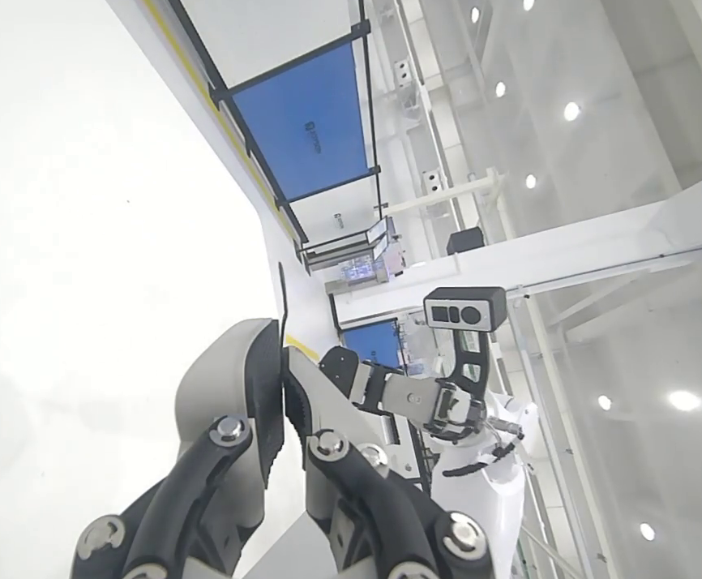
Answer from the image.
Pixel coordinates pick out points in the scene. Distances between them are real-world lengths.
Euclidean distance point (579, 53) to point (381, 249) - 2.09 meters
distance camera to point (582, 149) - 3.62 meters
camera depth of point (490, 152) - 4.79 meters
